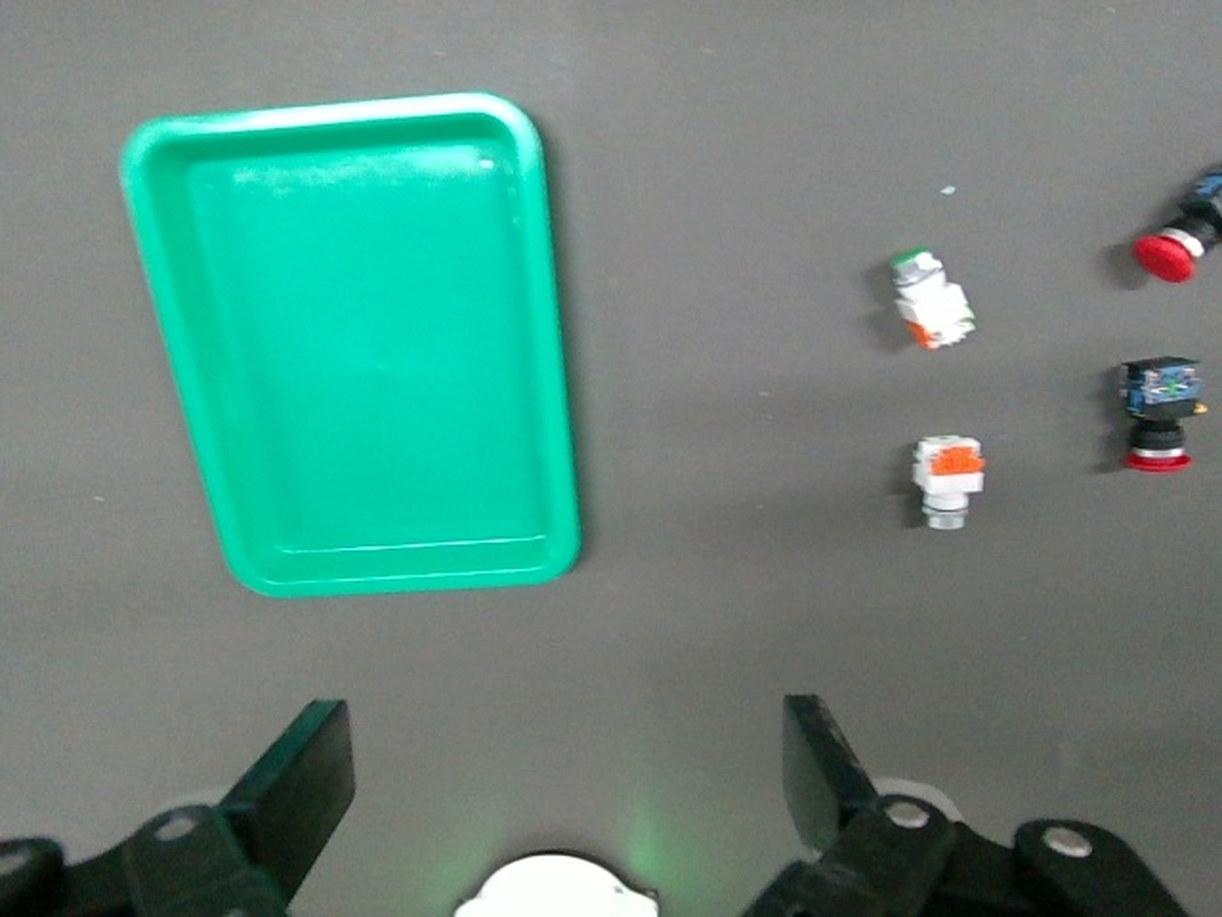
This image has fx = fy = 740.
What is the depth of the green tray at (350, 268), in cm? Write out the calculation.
Actual size: about 33.0 cm
Opposite edges: (327, 106), (373, 591)
Size in pixels = sqrt((373 - 327)^2 + (591 - 106)^2) = 487 px
Depth = focal length * actual size / size in pixels = 740 * 33.0 / 487 = 50.1 cm
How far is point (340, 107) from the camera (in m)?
0.452
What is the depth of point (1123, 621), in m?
0.581
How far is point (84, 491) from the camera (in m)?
0.559
